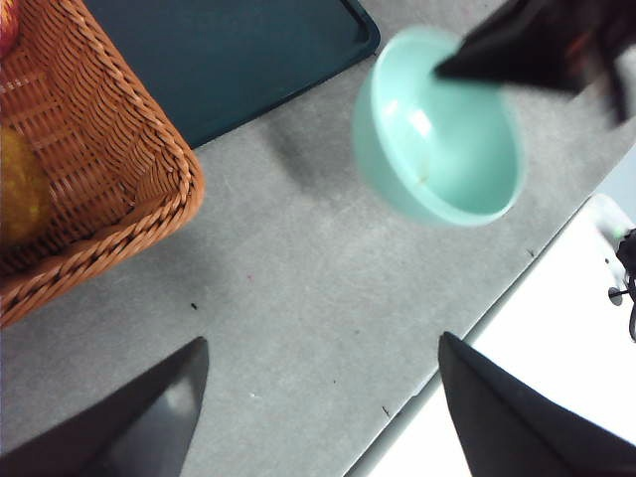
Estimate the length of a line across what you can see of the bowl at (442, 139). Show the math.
Actual span ≈ 12.2 cm
Edge pixels: (374, 64), (499, 217)
Span in the image = sqrt((499 - 374)^2 + (217 - 64)^2) = 198 px
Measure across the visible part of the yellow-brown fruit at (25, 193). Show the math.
Actual span ≈ 5.8 cm
Edge pixels: (25, 139), (25, 240)
Span in the image = 240 - 139 = 101 px
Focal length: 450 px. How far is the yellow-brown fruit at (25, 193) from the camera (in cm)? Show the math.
Distance from the camera = focal length * actual span / span in the image = 450 * 5.8 / 101 = 25.8 cm
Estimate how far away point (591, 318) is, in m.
0.438
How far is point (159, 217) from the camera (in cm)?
25.4
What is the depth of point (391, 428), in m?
0.331
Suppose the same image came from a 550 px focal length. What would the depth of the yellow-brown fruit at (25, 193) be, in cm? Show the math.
Distance from the camera = focal length * actual span / span in the image = 550 * 5.8 / 101 = 31.6 cm
